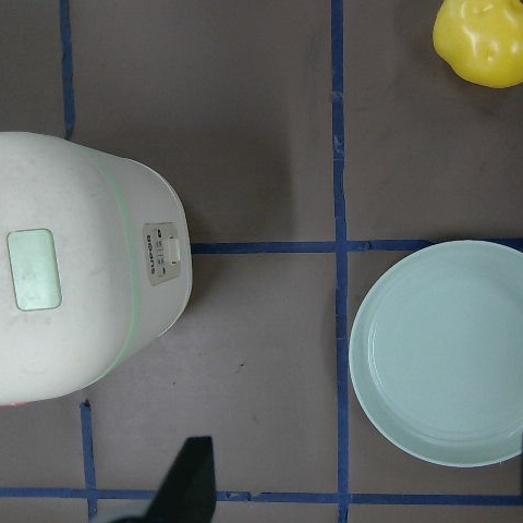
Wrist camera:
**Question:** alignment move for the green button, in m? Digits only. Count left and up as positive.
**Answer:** (0.177, 0.052)

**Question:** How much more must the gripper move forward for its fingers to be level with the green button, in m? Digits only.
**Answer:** 0.127

